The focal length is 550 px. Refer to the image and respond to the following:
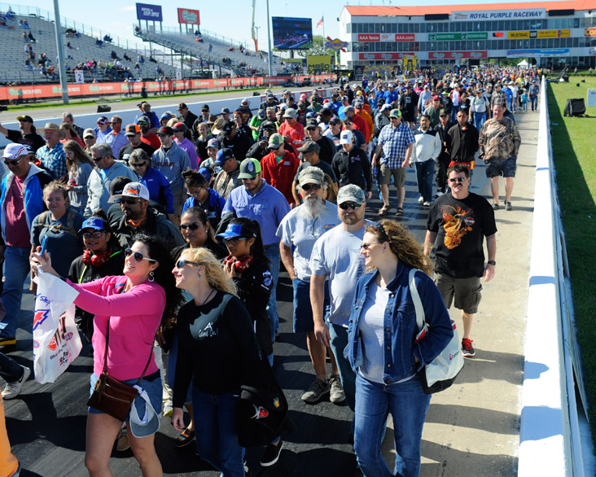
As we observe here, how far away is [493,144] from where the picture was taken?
10.4 metres

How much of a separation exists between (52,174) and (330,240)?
241 inches

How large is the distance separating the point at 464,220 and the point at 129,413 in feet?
11.6

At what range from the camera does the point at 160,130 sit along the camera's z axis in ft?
29.5

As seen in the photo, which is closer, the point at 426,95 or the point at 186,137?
the point at 186,137

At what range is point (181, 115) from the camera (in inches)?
581

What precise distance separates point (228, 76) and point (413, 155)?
6067 cm

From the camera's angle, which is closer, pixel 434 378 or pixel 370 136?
pixel 434 378

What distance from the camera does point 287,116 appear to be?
1150 centimetres

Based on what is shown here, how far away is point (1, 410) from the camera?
3047 mm

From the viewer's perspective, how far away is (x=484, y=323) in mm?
6480

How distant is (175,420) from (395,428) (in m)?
1.40

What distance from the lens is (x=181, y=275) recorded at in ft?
11.4

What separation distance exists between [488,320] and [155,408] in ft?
14.2

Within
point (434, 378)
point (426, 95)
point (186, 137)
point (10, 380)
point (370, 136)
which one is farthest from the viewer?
point (426, 95)

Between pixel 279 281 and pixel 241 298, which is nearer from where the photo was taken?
pixel 241 298

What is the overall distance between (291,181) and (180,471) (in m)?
4.88

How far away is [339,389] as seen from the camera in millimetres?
5172

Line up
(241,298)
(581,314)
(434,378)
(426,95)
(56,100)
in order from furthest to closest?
(56,100)
(426,95)
(581,314)
(241,298)
(434,378)

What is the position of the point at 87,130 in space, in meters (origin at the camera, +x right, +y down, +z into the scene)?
(-3.90, -2.00, 10.25)

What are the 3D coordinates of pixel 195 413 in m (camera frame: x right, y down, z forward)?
(-0.66, 1.13, 3.57)

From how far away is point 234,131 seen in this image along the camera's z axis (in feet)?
35.5

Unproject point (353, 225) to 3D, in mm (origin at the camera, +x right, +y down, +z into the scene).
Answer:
(433, -98, 4293)
